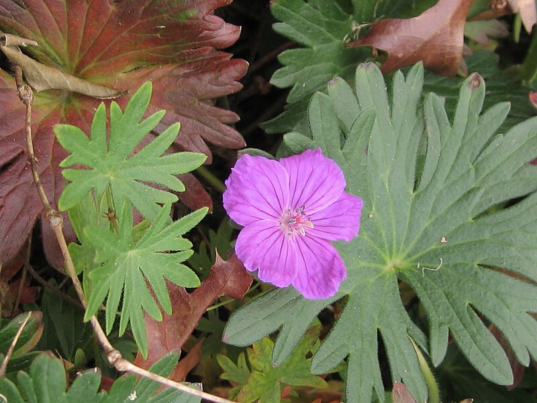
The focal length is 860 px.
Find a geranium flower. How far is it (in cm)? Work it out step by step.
Pixel: (292, 220)
Edge pixels: (262, 157), (328, 297)
Span in the image = sqrt((328 - 262)^2 + (297 - 157)^2) = 155 px
Real span: about 3.7 cm
Depth = focal length * real span / span in the image = 860 * 3.7 / 155 = 20.5 cm
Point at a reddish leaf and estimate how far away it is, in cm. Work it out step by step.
Pixel: (192, 307)
Edge pixels: (134, 363), (241, 263)
Span in the image = sqrt((241 - 134)^2 + (363 - 263)^2) = 146 px
Real span: about 3.8 cm
Depth = focal length * real span / span in the image = 860 * 3.8 / 146 = 22.4 cm
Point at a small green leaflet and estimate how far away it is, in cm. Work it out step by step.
Pixel: (139, 268)
Edge pixels: (107, 332), (170, 203)
Span in the image = sqrt((170 - 107)^2 + (332 - 203)^2) = 144 px
Real span: about 3.2 cm
Depth = focal length * real span / span in the image = 860 * 3.2 / 144 = 19.1 cm
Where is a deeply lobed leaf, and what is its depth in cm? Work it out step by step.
Pixel: (120, 161)
Edge pixels: (65, 158), (205, 158)
Span in the image = 205 - 65 = 140 px
Real span: about 3.1 cm
Depth = focal length * real span / span in the image = 860 * 3.1 / 140 = 19.0 cm
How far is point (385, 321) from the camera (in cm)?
22.3
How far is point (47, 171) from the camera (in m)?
0.22
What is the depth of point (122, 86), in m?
0.23
